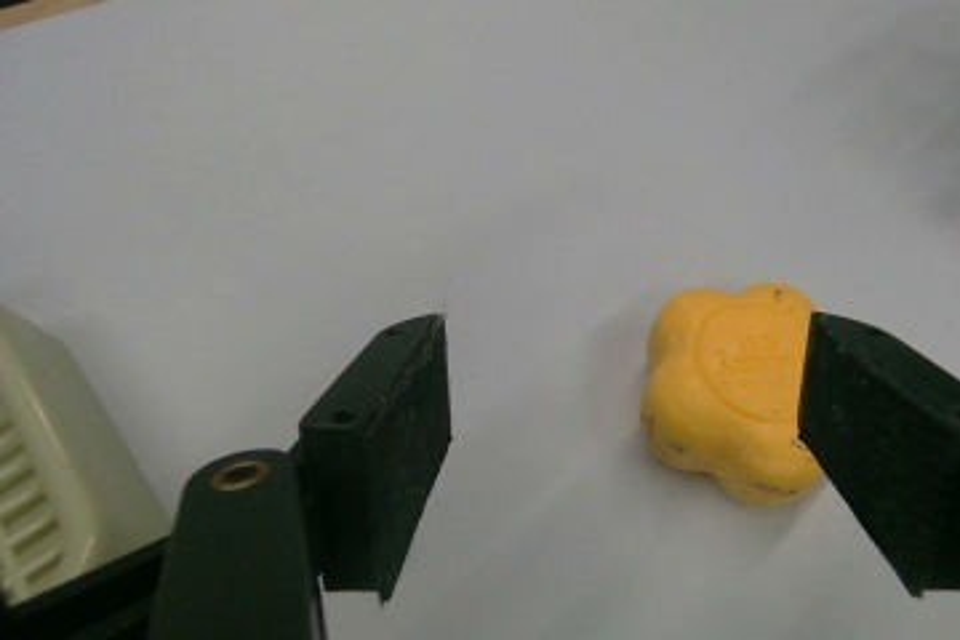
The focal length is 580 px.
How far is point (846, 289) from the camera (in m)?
0.21
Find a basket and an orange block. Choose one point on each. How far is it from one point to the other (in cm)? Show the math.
Basket: at (54, 452), depth ≈ 13.7 cm
Orange block: at (729, 393), depth ≈ 15.0 cm
Gap across the image ≈ 16.5 cm
Depth gap = 15.0 - 13.7 = 1.3 cm
Total distance = sqrt(gap across the image^2 + depth gap^2) = sqrt(16.5^2 + 1.3^2) = 16.6 cm
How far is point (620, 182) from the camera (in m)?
0.24
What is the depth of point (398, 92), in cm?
27.4
